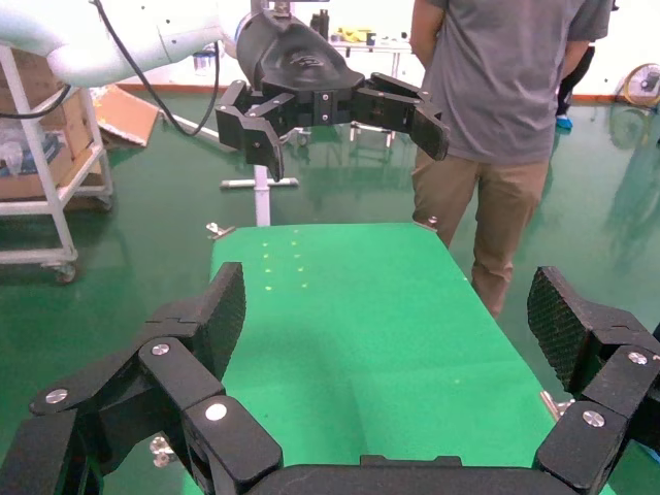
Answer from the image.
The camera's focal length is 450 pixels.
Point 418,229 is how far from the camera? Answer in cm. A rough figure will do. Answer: 115 cm
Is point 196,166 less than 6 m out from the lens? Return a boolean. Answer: True
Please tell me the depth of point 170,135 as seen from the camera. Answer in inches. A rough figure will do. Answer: 128 in
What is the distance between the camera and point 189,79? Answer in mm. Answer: 3979 mm
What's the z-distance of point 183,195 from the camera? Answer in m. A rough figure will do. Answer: 2.47 m
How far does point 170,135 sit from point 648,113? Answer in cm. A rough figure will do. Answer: 434 cm
